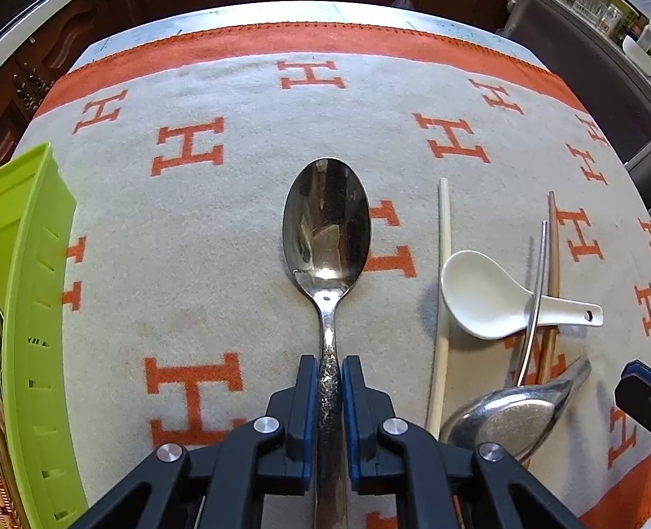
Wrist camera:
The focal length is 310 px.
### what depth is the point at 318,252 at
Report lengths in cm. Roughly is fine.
roughly 14 centimeters

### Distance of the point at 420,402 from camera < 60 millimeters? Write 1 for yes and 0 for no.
0

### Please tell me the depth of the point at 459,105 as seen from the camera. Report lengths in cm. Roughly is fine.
roughly 22 centimeters

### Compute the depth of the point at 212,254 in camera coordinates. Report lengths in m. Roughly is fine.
roughly 0.14 meters

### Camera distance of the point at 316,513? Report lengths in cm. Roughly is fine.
roughly 10 centimeters

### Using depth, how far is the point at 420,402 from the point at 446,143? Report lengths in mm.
roughly 165 millimeters

